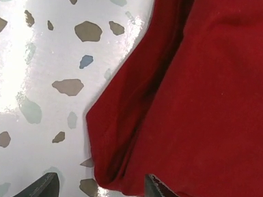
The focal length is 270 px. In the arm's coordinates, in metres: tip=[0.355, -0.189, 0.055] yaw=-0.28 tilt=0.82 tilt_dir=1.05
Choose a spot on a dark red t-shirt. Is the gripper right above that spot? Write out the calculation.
Dark red t-shirt: pixel (234, 92)
Going straight down, the gripper lands at: (87, 166)
Offset right in the picture ≈ 0.106 m
Offset up in the picture ≈ 0.054 m
Picture right, in the arm's axes = (cos(yaw), sin(yaw)) = (cos(-0.28), sin(-0.28)) = (0.961, -0.276)
Picture up, in the arm's axes = (-sin(yaw), cos(yaw)) = (0.276, 0.961)
Move = offset right × picture right + offset up × picture up = 0.106 × (0.961, -0.276) + 0.054 × (0.276, 0.961) = (0.117, 0.023) m
Target = tip + move = (0.355, -0.189) + (0.117, 0.023) = (0.472, -0.166) m
Length of the move = √(0.117² + 0.023²) = 0.119 m
Lined up (within 0.02 m)? 0.119 ≥ 0.02, so no
